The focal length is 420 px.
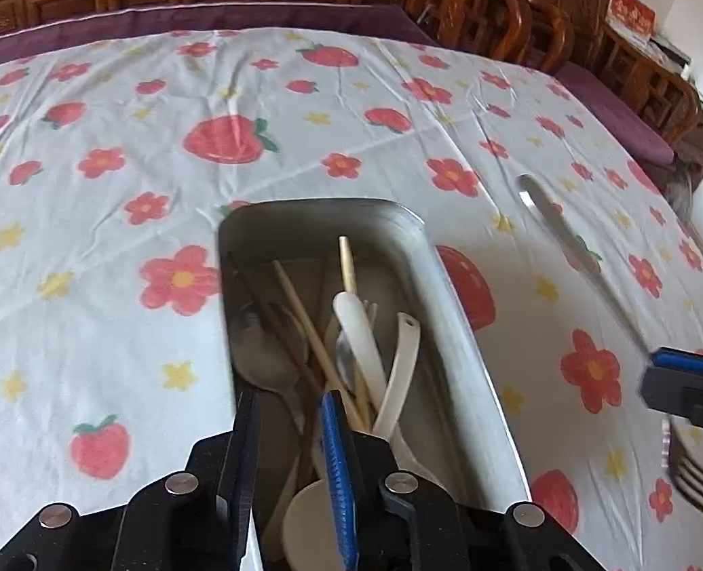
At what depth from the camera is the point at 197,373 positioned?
0.710 feet

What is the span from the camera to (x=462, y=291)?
29.5cm

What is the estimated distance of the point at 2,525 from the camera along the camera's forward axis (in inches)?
5.22

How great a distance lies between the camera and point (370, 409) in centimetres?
20.5

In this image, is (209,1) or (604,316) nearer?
(604,316)

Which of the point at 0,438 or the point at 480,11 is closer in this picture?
the point at 0,438

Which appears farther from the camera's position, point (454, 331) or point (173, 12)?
point (173, 12)

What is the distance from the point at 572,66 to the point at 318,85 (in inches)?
49.16

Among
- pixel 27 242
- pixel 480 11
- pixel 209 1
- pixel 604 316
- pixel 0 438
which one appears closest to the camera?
pixel 0 438

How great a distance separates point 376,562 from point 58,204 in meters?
0.330

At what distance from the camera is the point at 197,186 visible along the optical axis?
0.303m

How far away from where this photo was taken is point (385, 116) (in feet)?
1.376

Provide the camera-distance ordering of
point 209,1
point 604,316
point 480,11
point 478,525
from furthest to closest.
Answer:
point 209,1, point 480,11, point 604,316, point 478,525

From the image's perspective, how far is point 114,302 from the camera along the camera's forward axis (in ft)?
0.751

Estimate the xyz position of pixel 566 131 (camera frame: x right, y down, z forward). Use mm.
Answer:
(325, -226, 533)

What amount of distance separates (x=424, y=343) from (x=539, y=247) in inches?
6.69

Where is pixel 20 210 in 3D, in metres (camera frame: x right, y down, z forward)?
(-0.261, -0.064, 0.253)

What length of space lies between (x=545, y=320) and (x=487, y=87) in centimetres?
41.3

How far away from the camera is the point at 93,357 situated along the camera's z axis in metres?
0.205

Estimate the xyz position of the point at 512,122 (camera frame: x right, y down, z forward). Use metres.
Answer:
(0.218, -0.213, 0.494)

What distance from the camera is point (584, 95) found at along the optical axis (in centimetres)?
94.7

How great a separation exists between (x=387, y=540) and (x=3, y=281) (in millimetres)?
292

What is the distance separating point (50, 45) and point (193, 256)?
914 mm
